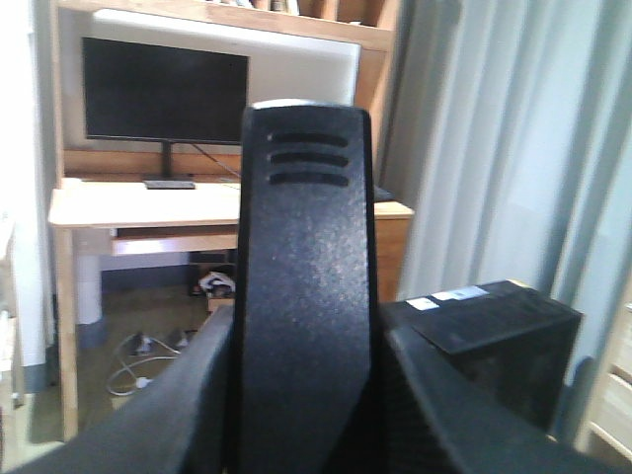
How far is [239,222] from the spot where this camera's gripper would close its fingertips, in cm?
3.3

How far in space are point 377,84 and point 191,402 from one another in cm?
193.6

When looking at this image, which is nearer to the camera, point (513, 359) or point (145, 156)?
point (513, 359)

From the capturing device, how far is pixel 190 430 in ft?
0.24

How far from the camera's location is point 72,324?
4.578 ft

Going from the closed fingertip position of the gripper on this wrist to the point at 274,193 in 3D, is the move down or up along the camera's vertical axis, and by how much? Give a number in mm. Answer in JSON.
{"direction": "up", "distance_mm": 36}

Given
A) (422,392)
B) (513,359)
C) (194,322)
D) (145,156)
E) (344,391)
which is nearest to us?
(422,392)

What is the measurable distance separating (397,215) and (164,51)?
3.145 feet

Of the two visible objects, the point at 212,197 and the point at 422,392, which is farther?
the point at 212,197

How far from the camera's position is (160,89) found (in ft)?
5.30

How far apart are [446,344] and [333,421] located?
118.5cm

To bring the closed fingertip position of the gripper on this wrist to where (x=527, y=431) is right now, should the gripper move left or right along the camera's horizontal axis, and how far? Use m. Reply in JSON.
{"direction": "right", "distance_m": 0.031}

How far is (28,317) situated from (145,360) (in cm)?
48.9

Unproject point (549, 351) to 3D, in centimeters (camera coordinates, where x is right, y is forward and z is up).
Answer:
(70.2, 141.4, -39.2)

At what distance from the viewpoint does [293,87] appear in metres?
2.05

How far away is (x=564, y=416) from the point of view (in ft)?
5.44

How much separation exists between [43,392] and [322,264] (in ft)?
6.28

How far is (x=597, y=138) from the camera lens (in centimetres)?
153.0

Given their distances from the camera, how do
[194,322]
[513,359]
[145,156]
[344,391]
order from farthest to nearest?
1. [194,322]
2. [145,156]
3. [513,359]
4. [344,391]

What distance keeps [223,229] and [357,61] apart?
39.46 inches

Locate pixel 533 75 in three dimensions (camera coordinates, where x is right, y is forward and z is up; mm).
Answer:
(815, 1755, 495)

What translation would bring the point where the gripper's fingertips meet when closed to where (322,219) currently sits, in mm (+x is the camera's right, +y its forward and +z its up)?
(4, 1, 29)

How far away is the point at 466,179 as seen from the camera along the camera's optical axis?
6.760 ft

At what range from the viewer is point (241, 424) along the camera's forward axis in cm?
13.2

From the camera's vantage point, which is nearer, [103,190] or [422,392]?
[422,392]

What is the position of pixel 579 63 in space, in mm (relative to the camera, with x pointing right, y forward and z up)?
(886, 1591, 486)

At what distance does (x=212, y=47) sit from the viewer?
1863 mm
